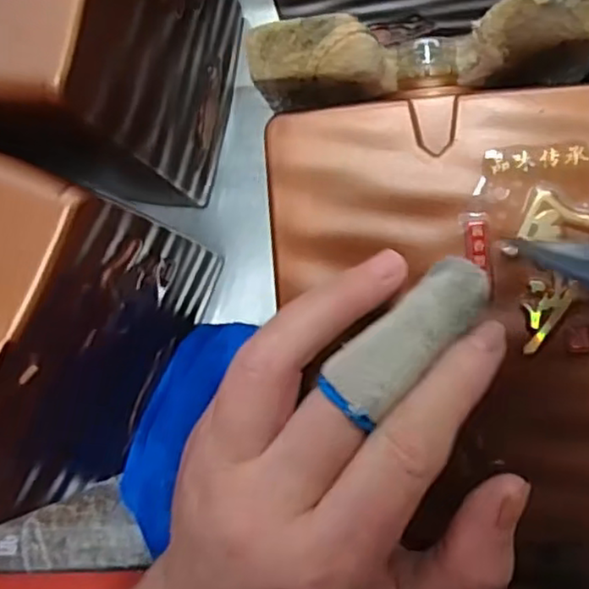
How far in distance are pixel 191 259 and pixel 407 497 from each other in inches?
6.08

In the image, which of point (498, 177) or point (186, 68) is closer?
point (498, 177)

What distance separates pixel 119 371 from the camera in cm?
27.5

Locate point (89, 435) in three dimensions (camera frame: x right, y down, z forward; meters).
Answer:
(-0.079, 0.054, 0.273)

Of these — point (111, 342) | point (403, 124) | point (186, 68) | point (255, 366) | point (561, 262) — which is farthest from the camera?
point (186, 68)

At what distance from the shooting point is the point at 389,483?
178 millimetres

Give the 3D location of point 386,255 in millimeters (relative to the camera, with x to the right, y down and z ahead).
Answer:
(28, -12, 201)

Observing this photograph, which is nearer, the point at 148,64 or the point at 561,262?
the point at 561,262

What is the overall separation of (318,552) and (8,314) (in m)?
0.108

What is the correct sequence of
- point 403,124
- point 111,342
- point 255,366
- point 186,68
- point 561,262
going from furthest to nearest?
point 186,68 → point 111,342 → point 403,124 → point 255,366 → point 561,262

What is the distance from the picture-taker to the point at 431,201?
21.2cm

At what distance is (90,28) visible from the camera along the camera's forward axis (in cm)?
21.4

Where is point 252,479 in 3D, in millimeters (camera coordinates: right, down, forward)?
(-11, 51, 193)

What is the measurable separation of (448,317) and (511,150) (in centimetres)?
5.8

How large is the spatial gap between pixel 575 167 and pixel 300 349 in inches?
4.04

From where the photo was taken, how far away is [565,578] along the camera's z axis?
261 millimetres

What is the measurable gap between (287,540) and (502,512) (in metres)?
0.061

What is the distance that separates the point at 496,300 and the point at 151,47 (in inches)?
6.28

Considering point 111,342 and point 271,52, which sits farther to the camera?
point 111,342

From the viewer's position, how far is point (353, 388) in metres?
0.183

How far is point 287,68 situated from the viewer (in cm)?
20.3

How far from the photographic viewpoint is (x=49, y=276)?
20.3 cm

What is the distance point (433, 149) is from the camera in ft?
0.689
